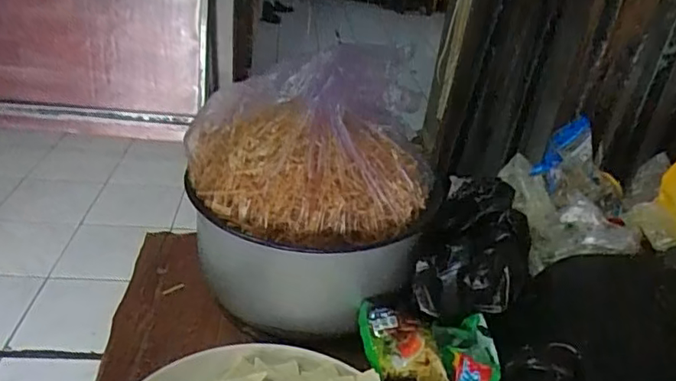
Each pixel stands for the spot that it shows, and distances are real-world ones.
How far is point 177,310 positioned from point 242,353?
119mm

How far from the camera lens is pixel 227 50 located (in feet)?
6.96

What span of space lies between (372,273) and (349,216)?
49 millimetres

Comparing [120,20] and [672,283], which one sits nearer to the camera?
[672,283]

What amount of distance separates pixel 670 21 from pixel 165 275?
854 millimetres

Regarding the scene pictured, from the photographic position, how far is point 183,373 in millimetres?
425

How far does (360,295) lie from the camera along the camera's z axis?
474 millimetres

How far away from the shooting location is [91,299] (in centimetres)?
160.3

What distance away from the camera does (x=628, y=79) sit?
0.94m

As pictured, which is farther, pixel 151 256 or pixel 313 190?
pixel 151 256

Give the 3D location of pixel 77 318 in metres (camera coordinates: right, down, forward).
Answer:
(-0.706, 0.347, 1.559)

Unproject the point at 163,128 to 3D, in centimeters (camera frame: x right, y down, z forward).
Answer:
(-73.0, -25.7, 240.4)

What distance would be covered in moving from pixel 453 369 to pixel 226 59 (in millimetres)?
1871

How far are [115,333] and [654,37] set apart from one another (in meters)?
0.90

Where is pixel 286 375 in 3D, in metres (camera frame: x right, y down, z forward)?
(-0.039, 0.140, 0.435)

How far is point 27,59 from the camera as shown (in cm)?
230.0

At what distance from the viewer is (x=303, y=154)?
1.514 ft

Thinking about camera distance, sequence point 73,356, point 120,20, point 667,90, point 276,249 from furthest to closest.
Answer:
point 120,20
point 73,356
point 667,90
point 276,249

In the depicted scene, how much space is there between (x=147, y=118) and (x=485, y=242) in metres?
2.13

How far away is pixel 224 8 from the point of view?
1.95 metres

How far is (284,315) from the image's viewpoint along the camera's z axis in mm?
485

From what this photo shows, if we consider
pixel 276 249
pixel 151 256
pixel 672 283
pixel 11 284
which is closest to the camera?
pixel 276 249

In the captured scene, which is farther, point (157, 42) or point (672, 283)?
point (157, 42)
